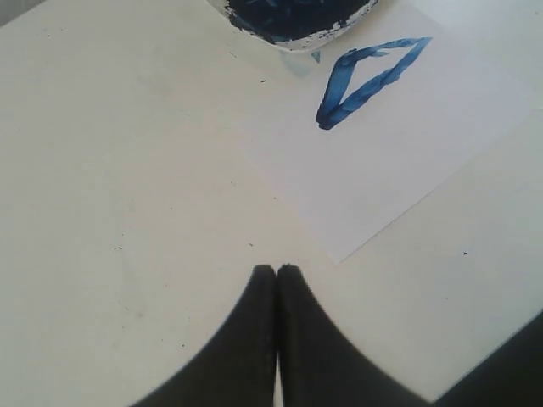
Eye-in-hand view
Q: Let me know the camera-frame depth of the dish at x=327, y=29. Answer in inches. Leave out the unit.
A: 21.1
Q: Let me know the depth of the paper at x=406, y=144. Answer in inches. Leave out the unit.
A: 18.1
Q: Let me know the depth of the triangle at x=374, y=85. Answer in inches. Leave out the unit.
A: 19.7
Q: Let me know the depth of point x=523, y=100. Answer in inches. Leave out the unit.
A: 18.1
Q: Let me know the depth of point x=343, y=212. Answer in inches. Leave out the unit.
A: 17.3
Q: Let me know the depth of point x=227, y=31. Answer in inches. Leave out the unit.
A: 22.8
